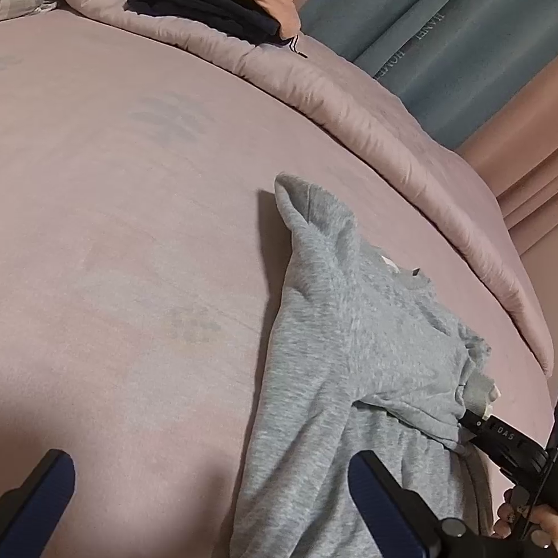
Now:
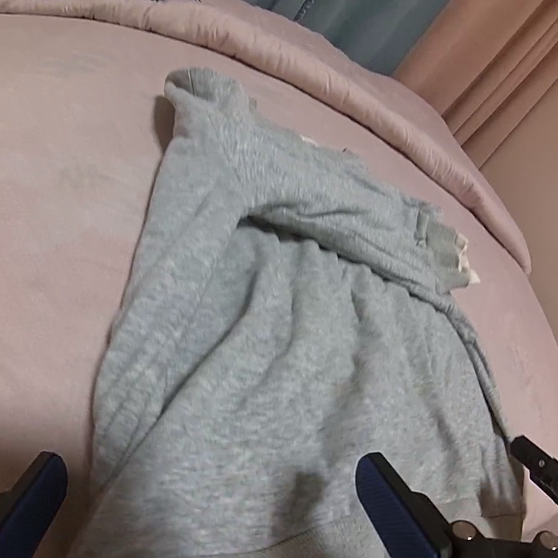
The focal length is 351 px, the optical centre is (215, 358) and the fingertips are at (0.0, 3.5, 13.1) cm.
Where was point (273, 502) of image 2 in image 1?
out of view
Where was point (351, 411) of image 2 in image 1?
out of view
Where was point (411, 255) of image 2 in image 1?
[452, 416]
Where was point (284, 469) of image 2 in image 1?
out of view
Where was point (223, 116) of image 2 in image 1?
[343, 276]
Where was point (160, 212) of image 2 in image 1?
[276, 401]
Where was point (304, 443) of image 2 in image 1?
out of view
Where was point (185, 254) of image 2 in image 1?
[303, 479]
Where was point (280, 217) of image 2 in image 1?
[369, 399]
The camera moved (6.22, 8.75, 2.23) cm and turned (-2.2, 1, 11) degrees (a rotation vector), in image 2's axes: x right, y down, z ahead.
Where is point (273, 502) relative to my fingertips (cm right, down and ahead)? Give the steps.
Match in image 1: out of view, so can't triangulate
Estimated depth ≈ 12.8 cm
Right of the camera ≈ 2.3 cm
Down from the camera ≈ 5.6 cm
Offset = (right, down, depth) − fingertips = (2.3, 5.6, 12.8) − (0.0, 3.5, 13.1) = (2.3, 2.1, -0.3) cm
Would the fingertips close on that exact spot? no
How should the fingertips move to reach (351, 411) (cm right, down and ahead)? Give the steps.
Match in image 1: out of view, so can't triangulate
Estimated depth ≈ 15.9 cm
Right of the camera ≈ 6.5 cm
Down from the camera ≈ 2.5 cm
Offset = (right, down, depth) − fingertips = (6.5, 2.5, 15.9) − (0.0, 3.5, 13.1) = (6.5, -1.0, 2.8) cm
Would the fingertips close on that exact spot? no
